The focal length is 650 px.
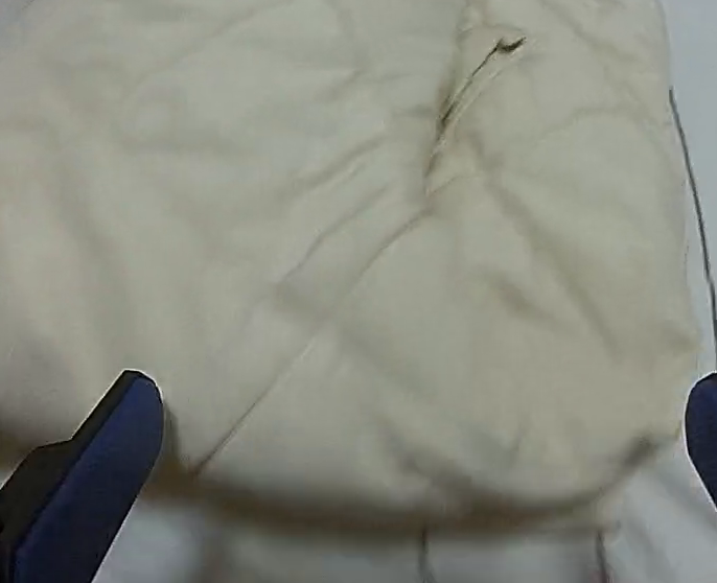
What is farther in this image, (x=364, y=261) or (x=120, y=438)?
(x=364, y=261)

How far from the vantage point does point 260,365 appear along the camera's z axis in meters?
0.134

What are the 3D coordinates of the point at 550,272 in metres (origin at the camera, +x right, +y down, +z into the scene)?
(0.048, -0.004, 0.158)

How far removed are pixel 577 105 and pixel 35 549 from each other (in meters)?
0.200

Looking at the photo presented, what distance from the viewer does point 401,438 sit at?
0.128 meters

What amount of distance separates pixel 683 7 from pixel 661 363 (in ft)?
0.936

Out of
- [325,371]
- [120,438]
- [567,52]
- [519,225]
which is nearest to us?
[120,438]

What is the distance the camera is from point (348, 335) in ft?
0.440

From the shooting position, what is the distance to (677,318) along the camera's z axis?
15.0cm

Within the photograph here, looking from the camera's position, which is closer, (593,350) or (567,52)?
(593,350)

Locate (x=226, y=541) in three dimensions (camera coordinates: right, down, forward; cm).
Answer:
(-4.5, 8.5, 20.2)

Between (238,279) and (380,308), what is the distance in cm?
3.3

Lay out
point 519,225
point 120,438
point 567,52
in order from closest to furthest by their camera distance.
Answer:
point 120,438 → point 519,225 → point 567,52

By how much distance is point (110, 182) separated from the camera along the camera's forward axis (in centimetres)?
15.7

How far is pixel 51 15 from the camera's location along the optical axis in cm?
20.7

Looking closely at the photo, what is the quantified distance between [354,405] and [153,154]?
85 millimetres

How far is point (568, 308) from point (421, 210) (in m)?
0.043

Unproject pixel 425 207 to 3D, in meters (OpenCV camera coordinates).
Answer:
(0.016, -0.020, 0.150)

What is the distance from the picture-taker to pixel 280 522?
0.201m

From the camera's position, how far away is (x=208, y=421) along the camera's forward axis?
13.2 cm

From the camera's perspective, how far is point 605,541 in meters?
0.178

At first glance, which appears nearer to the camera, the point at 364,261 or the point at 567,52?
the point at 364,261

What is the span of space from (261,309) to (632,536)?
133mm
